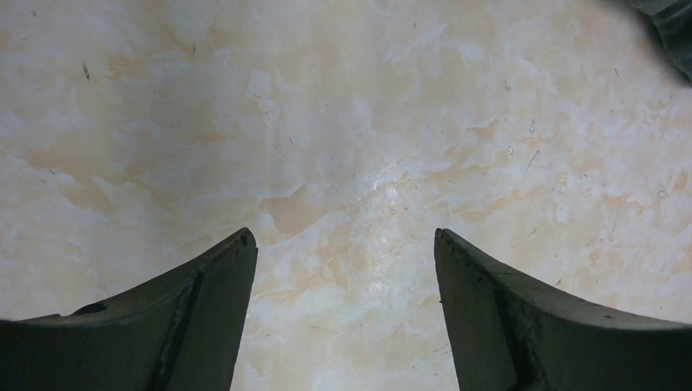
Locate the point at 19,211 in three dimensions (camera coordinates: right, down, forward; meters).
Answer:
(-0.171, 0.008, 0.195)

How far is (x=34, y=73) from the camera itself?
18.8 centimetres

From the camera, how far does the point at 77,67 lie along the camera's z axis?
0.193 m

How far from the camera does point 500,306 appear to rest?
88 millimetres

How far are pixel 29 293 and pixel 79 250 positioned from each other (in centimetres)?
3.4

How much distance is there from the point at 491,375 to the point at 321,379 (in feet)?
0.634

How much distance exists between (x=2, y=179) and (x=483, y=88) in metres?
0.291

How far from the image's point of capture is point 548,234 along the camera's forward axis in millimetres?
299

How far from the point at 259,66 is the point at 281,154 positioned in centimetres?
5.3

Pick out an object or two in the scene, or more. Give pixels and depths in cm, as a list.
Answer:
- black cushion (679, 25): 26.9 cm
- table (317, 111): 23.3 cm

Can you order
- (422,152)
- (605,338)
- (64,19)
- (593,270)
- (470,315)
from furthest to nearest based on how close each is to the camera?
(593,270) > (422,152) > (64,19) > (470,315) > (605,338)

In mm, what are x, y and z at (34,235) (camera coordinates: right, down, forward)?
(-166, 21, 198)

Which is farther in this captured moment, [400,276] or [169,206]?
[400,276]

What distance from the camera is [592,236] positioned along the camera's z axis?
1.029ft

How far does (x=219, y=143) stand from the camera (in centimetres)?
21.9

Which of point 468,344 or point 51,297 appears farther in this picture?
point 51,297

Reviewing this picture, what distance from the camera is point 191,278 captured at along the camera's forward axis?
0.305 feet

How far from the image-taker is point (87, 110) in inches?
7.76
